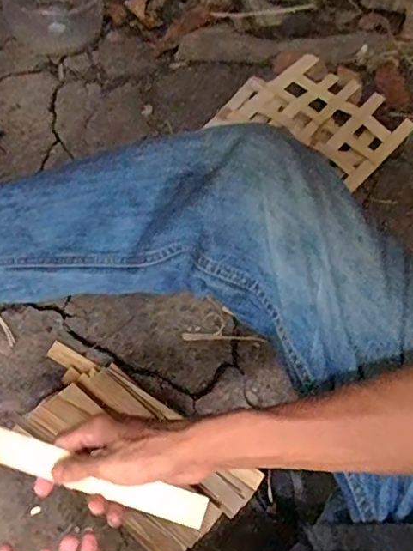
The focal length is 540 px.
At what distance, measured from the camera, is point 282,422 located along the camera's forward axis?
0.393 meters

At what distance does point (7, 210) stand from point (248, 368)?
343 millimetres

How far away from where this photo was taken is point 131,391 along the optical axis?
0.659 m

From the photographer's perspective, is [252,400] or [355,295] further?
[252,400]

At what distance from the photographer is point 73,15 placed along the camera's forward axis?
910 millimetres

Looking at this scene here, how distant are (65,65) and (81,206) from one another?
1.549ft

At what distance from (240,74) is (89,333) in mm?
502

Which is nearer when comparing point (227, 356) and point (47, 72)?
point (227, 356)

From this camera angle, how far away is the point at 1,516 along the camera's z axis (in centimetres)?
60.9

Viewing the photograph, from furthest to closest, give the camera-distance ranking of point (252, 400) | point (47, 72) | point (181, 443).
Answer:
point (47, 72) > point (252, 400) > point (181, 443)

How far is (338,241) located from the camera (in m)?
0.418

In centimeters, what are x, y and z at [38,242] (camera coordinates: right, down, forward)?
(-17.5, -3.4, 56.4)

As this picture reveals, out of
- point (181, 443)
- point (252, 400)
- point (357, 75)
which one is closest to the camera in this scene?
point (181, 443)

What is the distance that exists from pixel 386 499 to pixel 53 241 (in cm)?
38.6

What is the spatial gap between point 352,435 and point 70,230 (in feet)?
1.072

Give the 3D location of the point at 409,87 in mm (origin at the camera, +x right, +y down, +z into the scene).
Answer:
(346, -319, 922)

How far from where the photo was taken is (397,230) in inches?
31.46

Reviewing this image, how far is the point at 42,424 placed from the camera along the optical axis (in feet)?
1.978

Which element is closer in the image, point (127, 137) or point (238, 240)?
point (238, 240)

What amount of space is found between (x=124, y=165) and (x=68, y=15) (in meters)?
0.561

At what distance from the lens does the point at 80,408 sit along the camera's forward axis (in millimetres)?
623

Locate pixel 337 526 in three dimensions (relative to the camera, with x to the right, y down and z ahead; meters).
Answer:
(0.113, 0.215, 0.468)

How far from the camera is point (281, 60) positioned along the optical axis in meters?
0.906
